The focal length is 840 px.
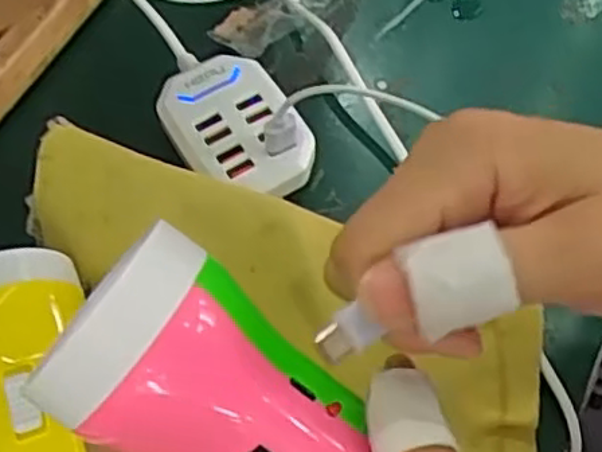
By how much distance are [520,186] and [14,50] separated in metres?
0.282

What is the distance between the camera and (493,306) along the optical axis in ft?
0.629

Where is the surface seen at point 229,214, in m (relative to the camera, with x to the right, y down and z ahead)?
(-0.029, -0.005, 0.337)

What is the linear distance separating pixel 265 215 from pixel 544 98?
0.168 metres

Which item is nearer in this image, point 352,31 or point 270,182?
point 270,182

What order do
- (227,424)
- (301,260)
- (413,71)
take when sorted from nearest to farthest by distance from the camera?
(227,424)
(301,260)
(413,71)

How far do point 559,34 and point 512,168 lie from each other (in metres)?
0.249

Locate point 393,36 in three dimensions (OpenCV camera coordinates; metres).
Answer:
(0.047, -0.095, 0.423)

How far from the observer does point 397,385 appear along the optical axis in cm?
20.6

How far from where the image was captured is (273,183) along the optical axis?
1.163 ft

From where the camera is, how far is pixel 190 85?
1.239ft

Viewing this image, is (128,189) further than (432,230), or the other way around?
(128,189)

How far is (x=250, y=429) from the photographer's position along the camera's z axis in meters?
0.196

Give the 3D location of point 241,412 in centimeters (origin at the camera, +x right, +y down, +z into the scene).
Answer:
(-1.4, 4.3, 19.6)

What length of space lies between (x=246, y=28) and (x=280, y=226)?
12.6cm

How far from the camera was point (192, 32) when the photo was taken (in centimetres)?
40.3

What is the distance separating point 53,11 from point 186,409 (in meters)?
0.273

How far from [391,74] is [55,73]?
0.166 metres

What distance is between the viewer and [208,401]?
0.196 m

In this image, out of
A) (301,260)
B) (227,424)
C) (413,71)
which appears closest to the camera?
(227,424)

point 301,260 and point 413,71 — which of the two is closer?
point 301,260

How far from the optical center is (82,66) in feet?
1.348

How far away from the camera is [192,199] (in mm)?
337
